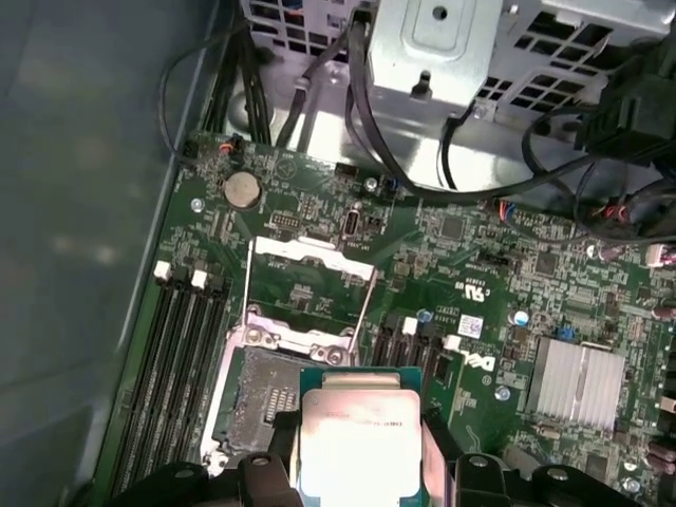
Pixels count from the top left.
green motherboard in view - yes
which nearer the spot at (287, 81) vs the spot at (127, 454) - the spot at (127, 454)
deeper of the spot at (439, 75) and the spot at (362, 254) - the spot at (362, 254)
